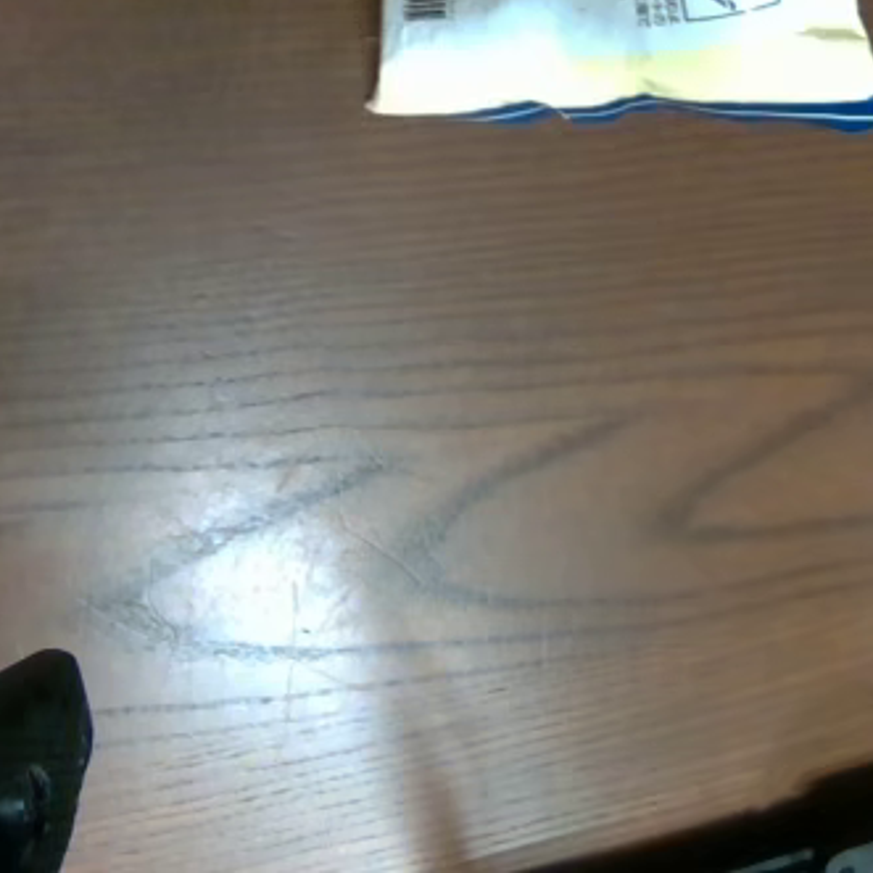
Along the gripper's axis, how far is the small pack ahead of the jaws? About 19.1 centimeters, forward only.
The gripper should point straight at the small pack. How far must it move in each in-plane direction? Shift 1.0 centimeters to the right and 5.3 centimeters up.
